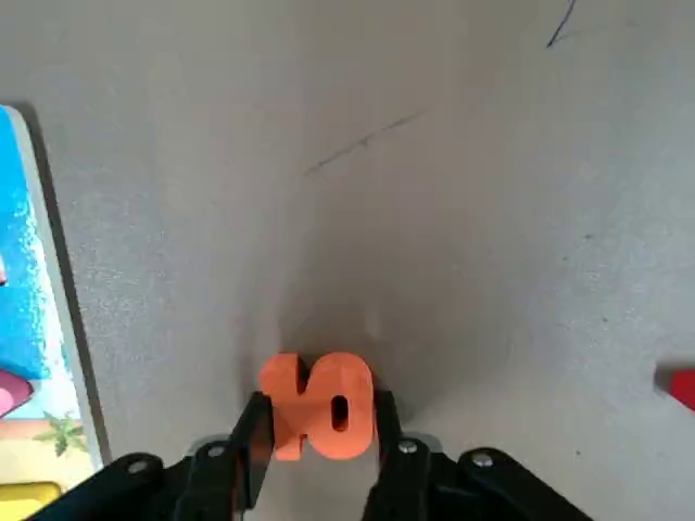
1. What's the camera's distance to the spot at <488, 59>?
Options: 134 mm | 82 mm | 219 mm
134 mm
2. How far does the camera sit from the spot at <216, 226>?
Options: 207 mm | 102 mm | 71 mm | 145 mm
145 mm
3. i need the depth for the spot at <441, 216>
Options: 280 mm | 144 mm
144 mm
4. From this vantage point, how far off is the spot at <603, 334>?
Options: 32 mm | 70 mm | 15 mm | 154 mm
154 mm
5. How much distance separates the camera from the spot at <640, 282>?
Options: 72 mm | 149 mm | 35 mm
149 mm
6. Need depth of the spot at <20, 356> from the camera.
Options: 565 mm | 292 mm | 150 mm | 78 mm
150 mm
